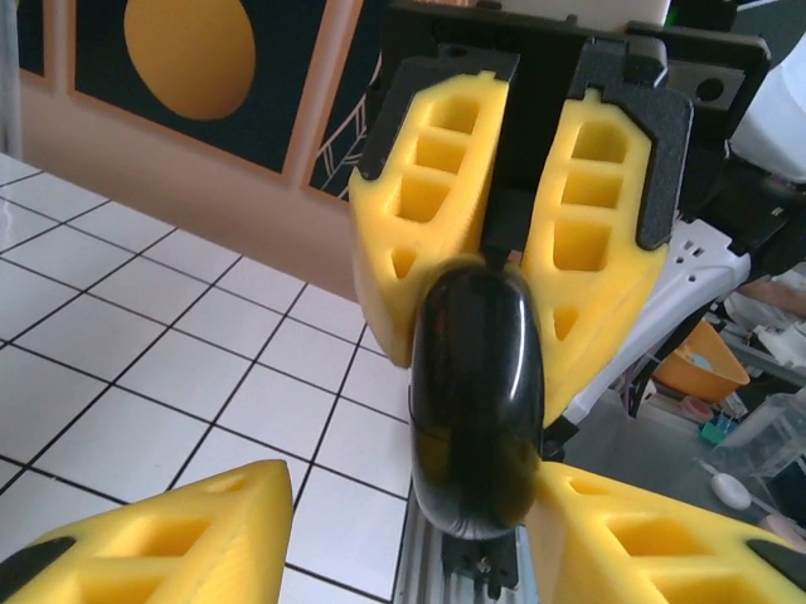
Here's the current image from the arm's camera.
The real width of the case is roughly 2.0 cm.
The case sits 7.2 cm from the camera.
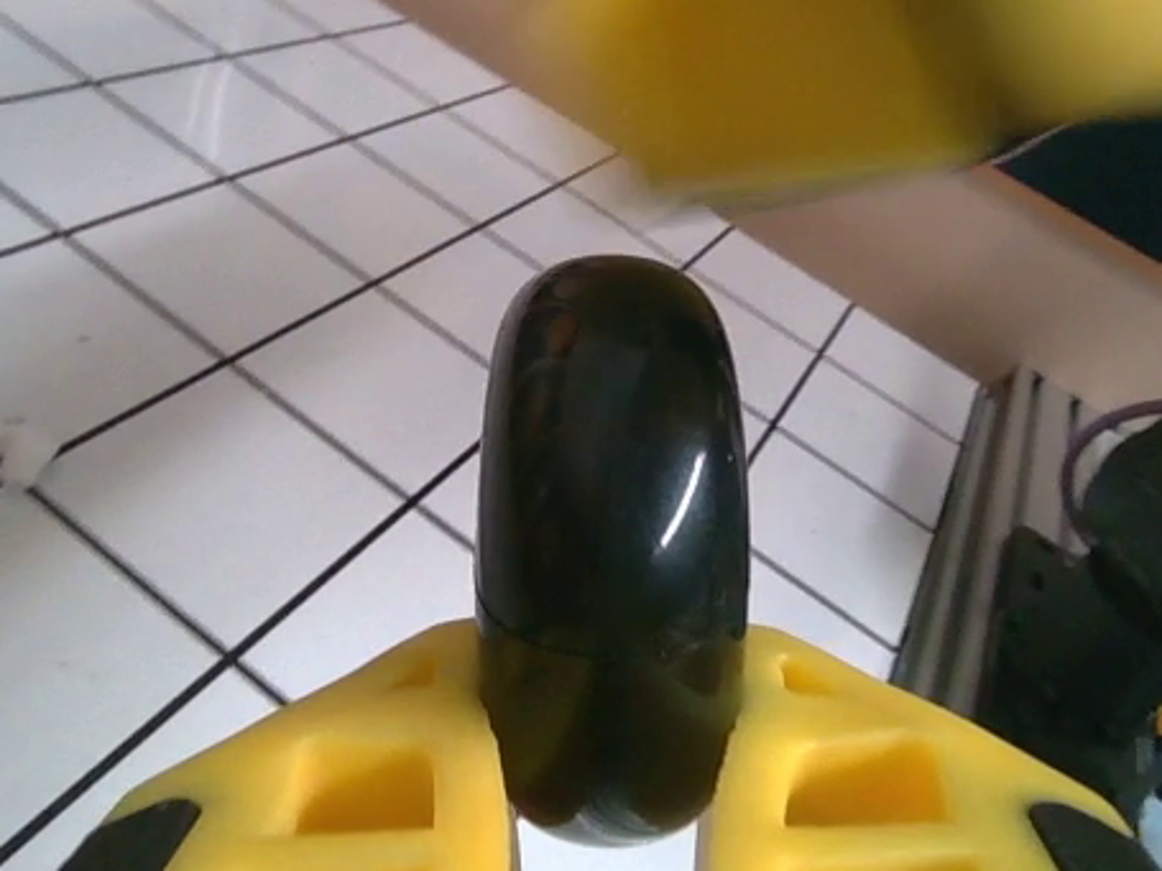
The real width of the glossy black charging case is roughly 2.0 cm.
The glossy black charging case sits 6.9 cm from the camera.
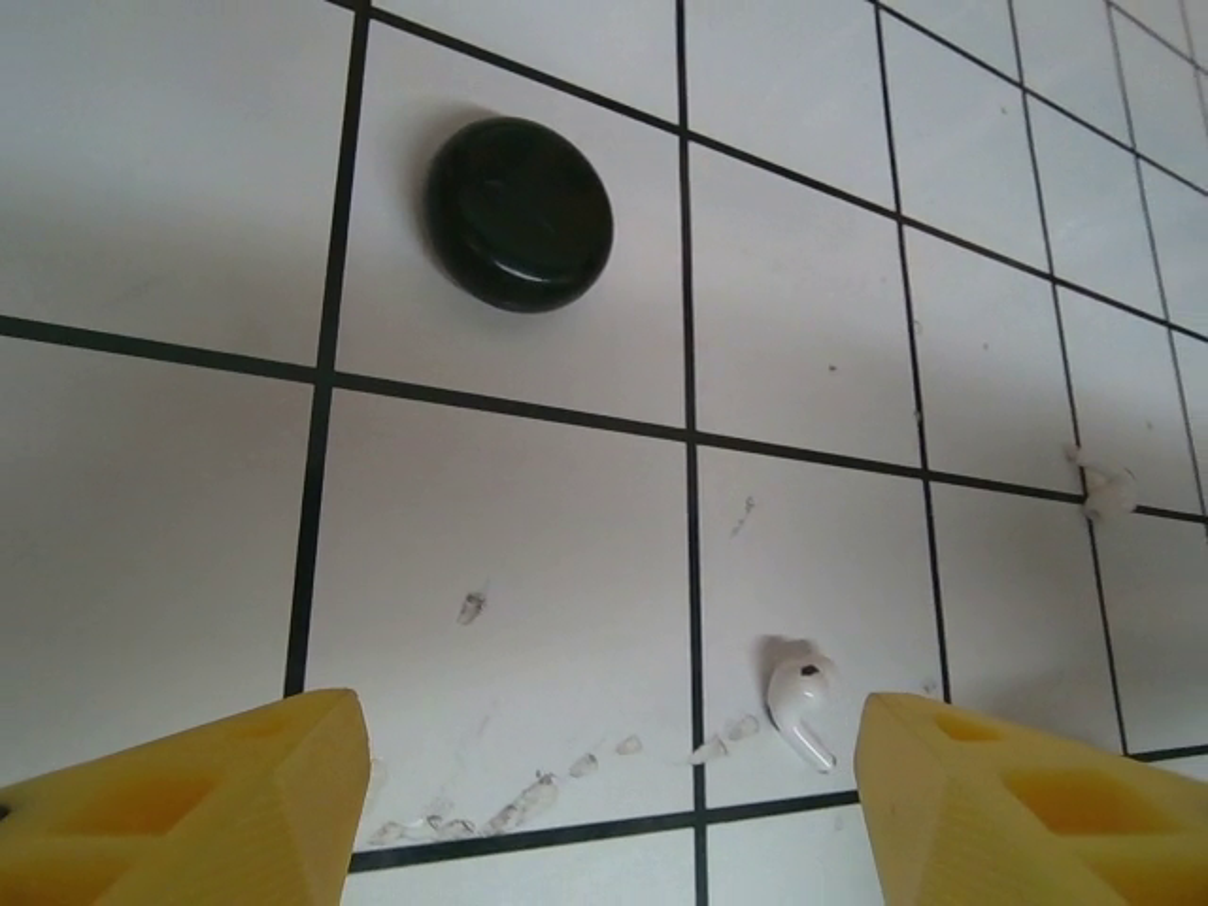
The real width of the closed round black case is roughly 4.9 cm.
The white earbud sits 20.4 cm from the camera.
